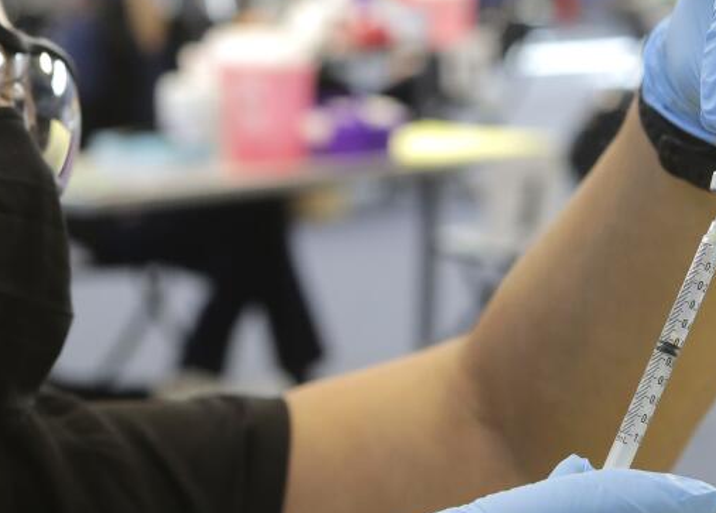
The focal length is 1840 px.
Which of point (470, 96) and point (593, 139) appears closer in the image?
point (593, 139)

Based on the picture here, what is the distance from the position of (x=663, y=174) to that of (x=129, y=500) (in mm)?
471

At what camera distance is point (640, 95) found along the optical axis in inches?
48.5

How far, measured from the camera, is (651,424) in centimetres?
130

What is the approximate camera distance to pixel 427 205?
487 cm

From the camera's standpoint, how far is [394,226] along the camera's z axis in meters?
8.34

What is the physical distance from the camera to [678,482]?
0.90 meters

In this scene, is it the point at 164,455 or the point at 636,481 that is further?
the point at 164,455

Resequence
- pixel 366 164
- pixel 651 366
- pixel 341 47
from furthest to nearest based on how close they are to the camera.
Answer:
pixel 341 47 > pixel 366 164 > pixel 651 366

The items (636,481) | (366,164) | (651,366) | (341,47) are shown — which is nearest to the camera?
(636,481)

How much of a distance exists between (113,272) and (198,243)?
41cm

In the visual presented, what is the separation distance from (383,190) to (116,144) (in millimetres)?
4785

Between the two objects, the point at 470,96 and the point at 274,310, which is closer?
the point at 274,310

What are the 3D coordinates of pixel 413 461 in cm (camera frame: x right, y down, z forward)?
(4, 15, 139)

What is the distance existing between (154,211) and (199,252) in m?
0.16

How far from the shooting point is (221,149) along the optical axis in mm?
4407

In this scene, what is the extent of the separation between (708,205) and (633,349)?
0.41 feet

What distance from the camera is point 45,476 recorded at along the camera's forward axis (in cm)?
136

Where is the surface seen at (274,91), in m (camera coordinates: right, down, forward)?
(-0.20, -0.39, 4.37)

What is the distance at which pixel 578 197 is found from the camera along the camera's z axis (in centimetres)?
130

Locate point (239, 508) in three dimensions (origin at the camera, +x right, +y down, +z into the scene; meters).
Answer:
(-0.09, 0.19, 1.39)

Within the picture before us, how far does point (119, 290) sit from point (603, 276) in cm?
597

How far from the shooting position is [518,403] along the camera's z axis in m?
1.34
